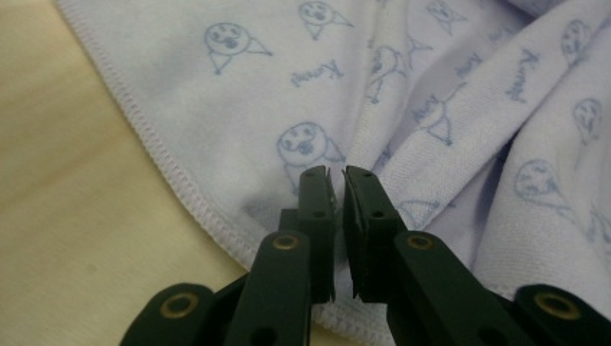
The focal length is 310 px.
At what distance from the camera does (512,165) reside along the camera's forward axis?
5.28 inches

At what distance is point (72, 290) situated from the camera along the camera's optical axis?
0.336 feet

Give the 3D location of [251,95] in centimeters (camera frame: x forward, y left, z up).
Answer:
(12.3, 2.1, 3.0)

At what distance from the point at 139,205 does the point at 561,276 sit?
137mm

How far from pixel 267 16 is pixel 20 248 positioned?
0.14 metres

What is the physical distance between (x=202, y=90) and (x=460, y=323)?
0.354ft

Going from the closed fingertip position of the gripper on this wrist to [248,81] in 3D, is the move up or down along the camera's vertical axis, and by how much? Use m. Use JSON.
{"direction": "up", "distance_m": 0.045}

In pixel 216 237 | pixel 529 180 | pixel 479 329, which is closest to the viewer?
pixel 479 329

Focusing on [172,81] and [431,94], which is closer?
[172,81]

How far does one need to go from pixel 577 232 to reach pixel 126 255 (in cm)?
16.0

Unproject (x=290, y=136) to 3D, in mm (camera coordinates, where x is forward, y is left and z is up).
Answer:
(116, 6, 14)

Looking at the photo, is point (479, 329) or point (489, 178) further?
point (489, 178)

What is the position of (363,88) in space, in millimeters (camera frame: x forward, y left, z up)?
(146, -27, 40)

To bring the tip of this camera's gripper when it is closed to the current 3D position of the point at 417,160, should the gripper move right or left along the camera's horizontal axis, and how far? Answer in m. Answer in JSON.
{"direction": "right", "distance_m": 0.034}

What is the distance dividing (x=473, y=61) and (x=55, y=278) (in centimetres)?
22.2

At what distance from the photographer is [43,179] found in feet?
0.37

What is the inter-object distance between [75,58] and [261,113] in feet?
0.24

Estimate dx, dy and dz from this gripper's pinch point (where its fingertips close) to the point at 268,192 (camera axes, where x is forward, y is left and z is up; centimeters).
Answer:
(-1.2, 2.1, 0.1)

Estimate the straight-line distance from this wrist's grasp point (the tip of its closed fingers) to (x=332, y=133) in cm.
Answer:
2.5

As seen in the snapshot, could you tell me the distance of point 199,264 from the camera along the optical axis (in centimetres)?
9.3

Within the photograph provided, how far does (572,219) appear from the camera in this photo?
114 millimetres

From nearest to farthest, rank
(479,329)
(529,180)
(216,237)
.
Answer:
(479,329)
(216,237)
(529,180)

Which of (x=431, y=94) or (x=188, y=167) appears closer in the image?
(x=188, y=167)

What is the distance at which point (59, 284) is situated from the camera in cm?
10.2

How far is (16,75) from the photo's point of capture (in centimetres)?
12.5

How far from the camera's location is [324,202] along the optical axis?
8.1 cm

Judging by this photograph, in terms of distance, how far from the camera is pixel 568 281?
101mm
